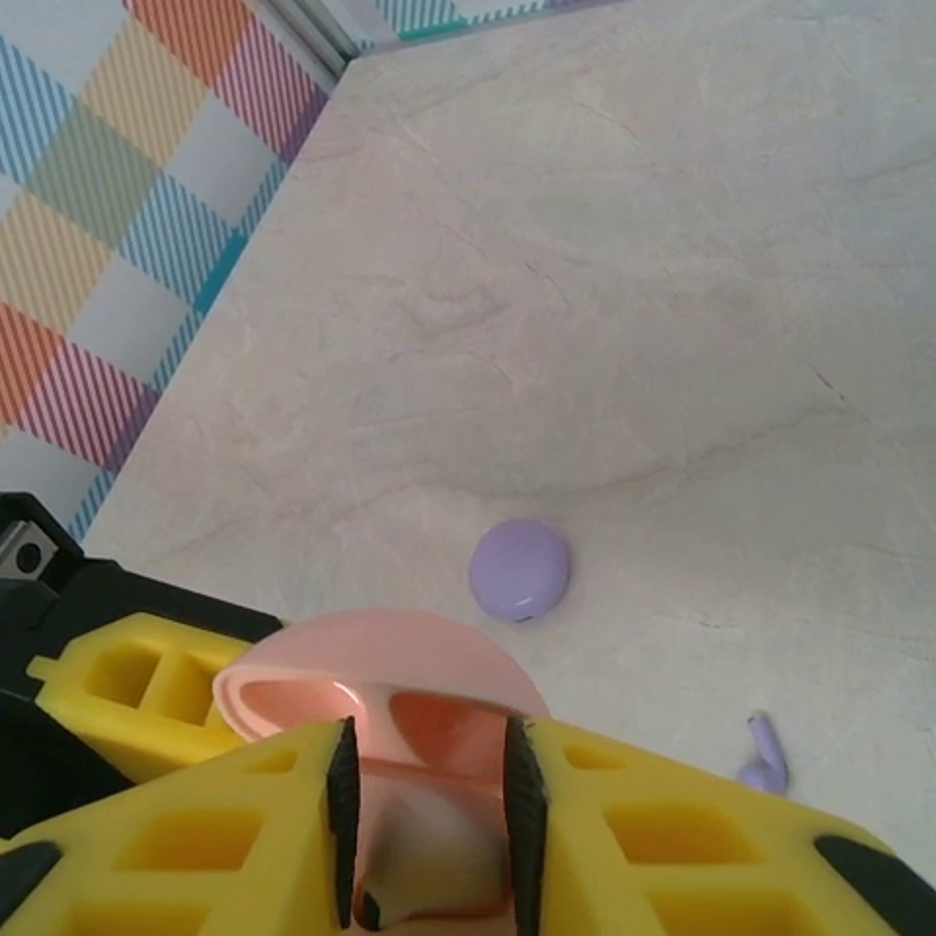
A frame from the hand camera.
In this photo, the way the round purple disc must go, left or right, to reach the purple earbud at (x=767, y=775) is right.
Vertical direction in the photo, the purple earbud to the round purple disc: up.
